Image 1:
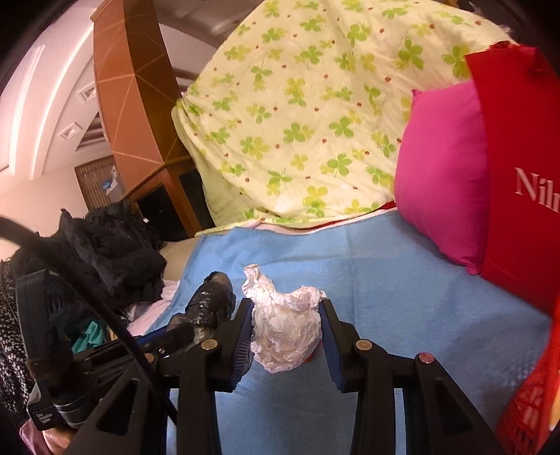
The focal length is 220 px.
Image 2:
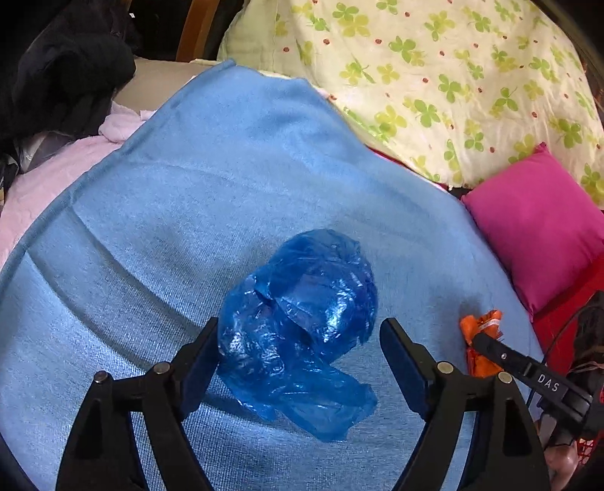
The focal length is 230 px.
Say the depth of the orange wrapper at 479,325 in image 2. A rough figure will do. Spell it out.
one hundred eighty-one millimetres

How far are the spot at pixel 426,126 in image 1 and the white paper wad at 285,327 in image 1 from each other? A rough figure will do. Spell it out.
four hundred sixty-six millimetres

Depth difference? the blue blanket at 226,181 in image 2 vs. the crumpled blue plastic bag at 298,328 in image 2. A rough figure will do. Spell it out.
one hundred twenty-two millimetres

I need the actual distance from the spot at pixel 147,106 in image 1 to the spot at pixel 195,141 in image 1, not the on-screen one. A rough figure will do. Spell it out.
three hundred forty-four millimetres

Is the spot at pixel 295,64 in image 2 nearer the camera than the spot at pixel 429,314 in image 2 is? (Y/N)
N

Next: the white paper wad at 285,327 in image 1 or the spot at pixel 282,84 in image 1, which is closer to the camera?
the white paper wad at 285,327 in image 1

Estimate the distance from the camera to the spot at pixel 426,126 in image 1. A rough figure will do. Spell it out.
three hundred twenty millimetres

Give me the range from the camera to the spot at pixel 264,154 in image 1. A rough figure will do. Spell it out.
eight hundred sixty millimetres

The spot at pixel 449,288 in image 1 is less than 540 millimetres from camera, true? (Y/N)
Y

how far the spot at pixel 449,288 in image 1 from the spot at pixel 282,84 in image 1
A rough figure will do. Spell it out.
nine hundred forty-one millimetres

